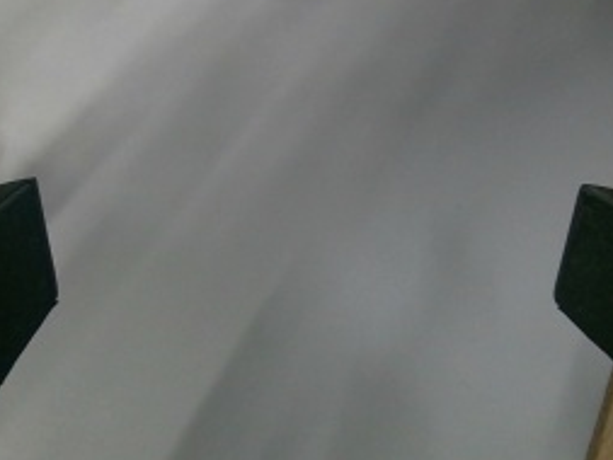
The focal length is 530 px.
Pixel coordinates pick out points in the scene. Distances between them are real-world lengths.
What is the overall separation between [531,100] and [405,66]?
0.045 metres

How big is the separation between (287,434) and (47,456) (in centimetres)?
6.3

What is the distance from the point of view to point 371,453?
12.6 centimetres

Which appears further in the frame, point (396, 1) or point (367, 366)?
point (396, 1)

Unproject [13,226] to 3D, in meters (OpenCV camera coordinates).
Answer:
(-0.045, -0.001, 0.078)

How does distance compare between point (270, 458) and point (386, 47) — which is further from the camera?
point (386, 47)

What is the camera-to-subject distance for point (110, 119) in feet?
0.646

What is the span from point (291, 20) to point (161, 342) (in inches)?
5.67

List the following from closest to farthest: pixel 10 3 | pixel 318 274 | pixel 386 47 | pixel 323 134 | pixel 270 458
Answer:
pixel 270 458 < pixel 318 274 < pixel 323 134 < pixel 386 47 < pixel 10 3

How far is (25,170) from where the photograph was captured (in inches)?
7.37

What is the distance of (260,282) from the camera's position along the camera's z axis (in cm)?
15.3

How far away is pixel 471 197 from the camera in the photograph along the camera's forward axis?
162mm

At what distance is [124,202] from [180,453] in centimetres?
8.5

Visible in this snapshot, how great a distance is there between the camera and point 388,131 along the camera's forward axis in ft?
0.590

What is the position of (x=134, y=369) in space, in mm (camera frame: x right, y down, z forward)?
(-47, 38, 143)

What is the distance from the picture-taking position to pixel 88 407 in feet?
0.452

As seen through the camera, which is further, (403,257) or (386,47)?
(386,47)

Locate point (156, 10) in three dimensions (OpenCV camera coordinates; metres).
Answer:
(-0.069, -0.101, 0.234)

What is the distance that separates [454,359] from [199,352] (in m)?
0.067

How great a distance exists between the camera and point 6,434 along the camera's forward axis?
0.136 meters

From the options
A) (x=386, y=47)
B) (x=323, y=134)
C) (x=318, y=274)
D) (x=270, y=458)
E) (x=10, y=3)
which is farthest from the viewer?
(x=10, y=3)

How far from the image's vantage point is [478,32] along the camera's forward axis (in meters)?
0.202

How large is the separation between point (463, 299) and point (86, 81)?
0.170 m
